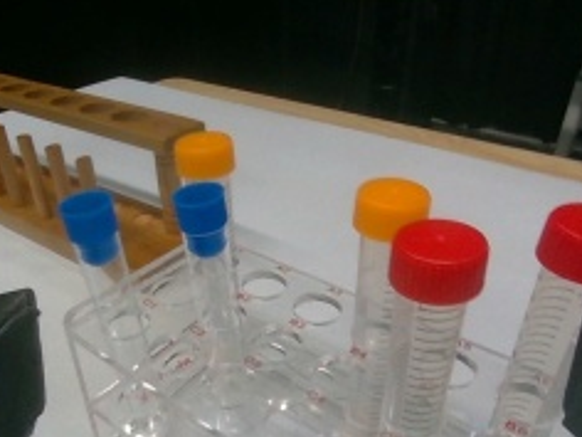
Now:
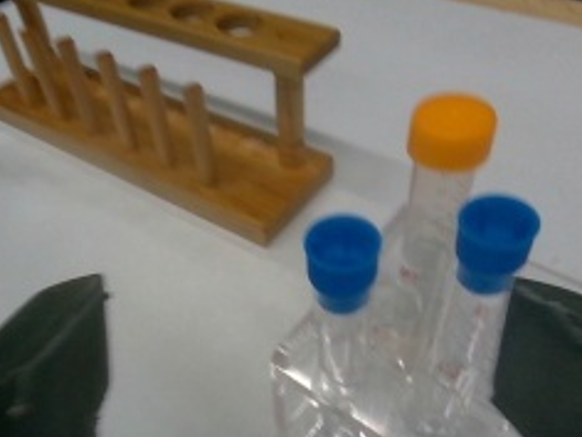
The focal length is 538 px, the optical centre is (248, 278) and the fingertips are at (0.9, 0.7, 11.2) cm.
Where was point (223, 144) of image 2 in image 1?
[124, 217]
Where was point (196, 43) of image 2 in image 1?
[97, 130]
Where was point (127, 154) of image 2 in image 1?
[42, 221]
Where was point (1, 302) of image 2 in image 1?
out of view
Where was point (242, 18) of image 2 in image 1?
[132, 113]
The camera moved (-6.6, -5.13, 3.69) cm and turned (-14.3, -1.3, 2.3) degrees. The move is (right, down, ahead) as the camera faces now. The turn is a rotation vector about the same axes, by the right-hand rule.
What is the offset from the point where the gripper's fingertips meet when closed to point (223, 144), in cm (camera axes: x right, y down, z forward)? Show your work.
Same point in image 1: (124, 217)
Lens distortion: small
Without the rotation = (124, 217) rotated by (14.3, 1.3, -2.3) degrees = (124, 80)
Disparity in x = 124 - 223 = -99 px
Pixels from centre = 124 - 248 = -124 px
Depth = (focal length × move right - pixels from centre × move ahead) / disparity = (538 × (-6.6) - (-124) × 3.69) / (-99) = (-3550.8 - (-457.56)) / (-99) = -3093.24 / (-99) = 31.2 cm
Right of the camera = (x - centre x) × depth / focal length = (223 - 248) × 31.2 / 538 = -1.4 cm
Down from the camera = (y - centre y) × depth / focal length = (144 - 278) × 31.2 / 538 = -7.8 cm
From the fingertips = (right, down, depth) - fingertips = (-1.4, -7.8, 31.2) - (0.9, 0.7, 11.2) = (-2.3, -8.5, 20.0) cm
Between the fingers? no
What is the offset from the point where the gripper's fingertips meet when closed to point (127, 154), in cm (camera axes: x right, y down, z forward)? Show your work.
Same point in image 1: (42, 221)
Lens distortion: small
Without the rotation = (42, 221) rotated by (14.3, 1.3, -2.3) degrees = (39, 88)
Disparity in x = 39 - 127 = -88 px
Pixels from centre = 39 - 248 = -209 px
Depth = (focal length × move right - pixels from centre × move ahead) / disparity = (538 × (-6.6) - (-209) × 3.69) / (-88) = (-3550.8 - (-771.21)) / (-88) = -2779.59 / (-88) = 31.6 cm
Right of the camera = (x - centre x) × depth / focal length = (127 - 248) × 31.6 / 538 = -7.1 cm
Down from the camera = (y - centre y) × depth / focal length = (154 - 278) × 31.6 / 538 = -7.3 cm
From the fingertips = (right, down, depth) - fingertips = (-7.1, -7.3, 31.6) - (0.9, 0.7, 11.2) = (-8.0, -8.0, 20.4) cm
Between the fingers? no
